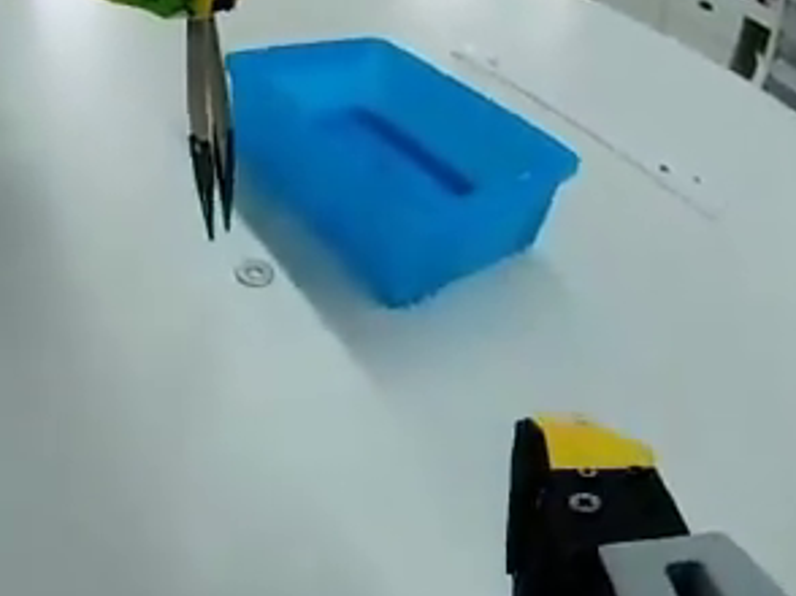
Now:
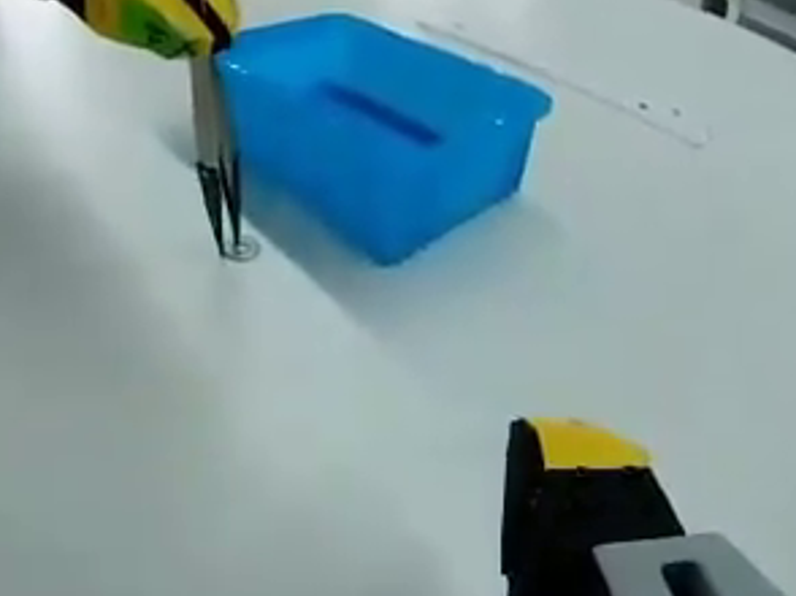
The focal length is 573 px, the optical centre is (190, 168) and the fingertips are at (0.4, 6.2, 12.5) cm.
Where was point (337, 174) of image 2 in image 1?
[353, 206]
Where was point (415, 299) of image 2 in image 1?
[420, 346]
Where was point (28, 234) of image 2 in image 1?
[33, 225]
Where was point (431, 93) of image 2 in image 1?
[462, 136]
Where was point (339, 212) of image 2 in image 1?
[350, 246]
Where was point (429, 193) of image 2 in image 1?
[445, 241]
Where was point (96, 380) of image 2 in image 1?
[89, 389]
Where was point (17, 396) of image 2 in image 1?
[12, 398]
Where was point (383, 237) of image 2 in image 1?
[393, 278]
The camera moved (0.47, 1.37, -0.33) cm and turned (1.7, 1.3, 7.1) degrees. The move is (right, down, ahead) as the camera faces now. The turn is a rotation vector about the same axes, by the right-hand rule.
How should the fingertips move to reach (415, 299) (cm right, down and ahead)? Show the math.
In image 1: (420, 346)
Lens distortion: too large to triangulate
Depth by eye: about 20.7 cm
Right of the camera: about 8.8 cm
Down from the camera: about 5.1 cm
From the fingertips = (right, down, depth) - fingertips = (8.8, 5.1, 20.7) - (0.4, 6.2, 12.5) = (8.4, -1.1, 8.2) cm
Between the fingers? no
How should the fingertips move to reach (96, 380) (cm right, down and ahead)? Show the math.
In image 1: (89, 389)
Lens distortion: too large to triangulate
Depth by eye: about 18.6 cm
Right of the camera: about -3.2 cm
Down from the camera: about 7.3 cm
From the fingertips = (right, down, depth) - fingertips = (-3.2, 7.3, 18.6) - (0.4, 6.2, 12.5) = (-3.6, 1.1, 6.1) cm
Between the fingers? no
